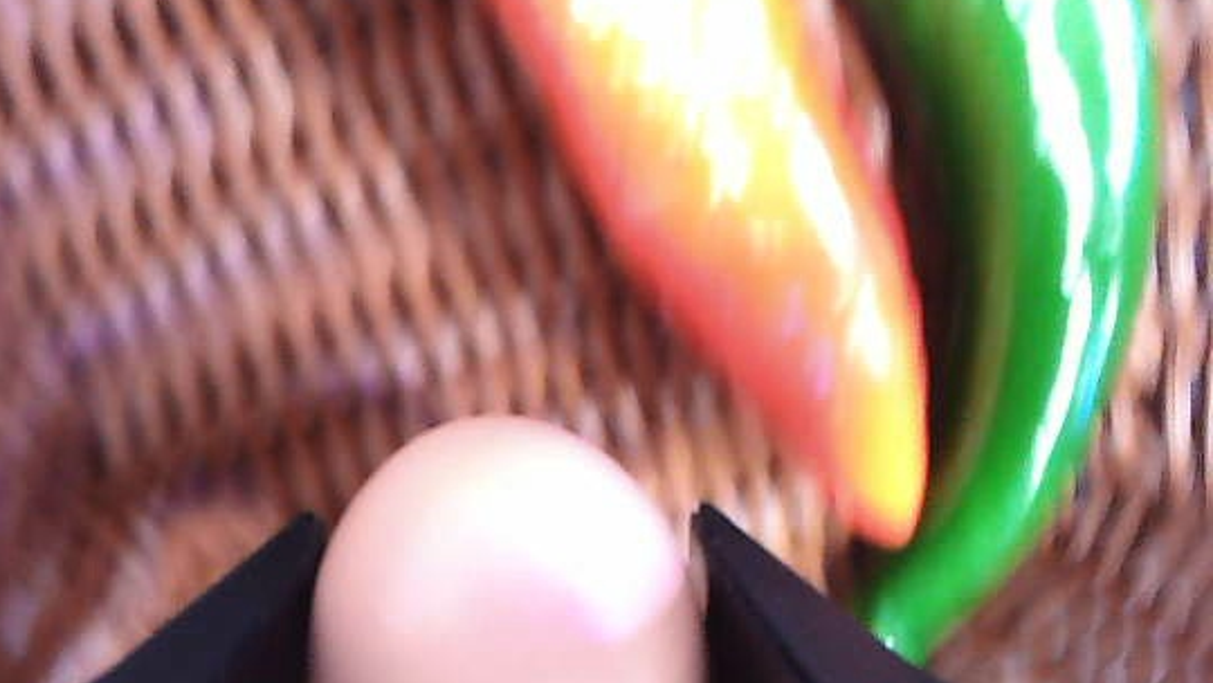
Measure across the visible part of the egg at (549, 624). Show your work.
True span ≈ 3.8 cm
Opposite edges: (313, 624), (699, 624)
Span in pixels = 699 − 313 = 386 px
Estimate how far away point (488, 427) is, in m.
0.105
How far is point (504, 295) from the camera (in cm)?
13.5
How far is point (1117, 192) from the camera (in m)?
0.114
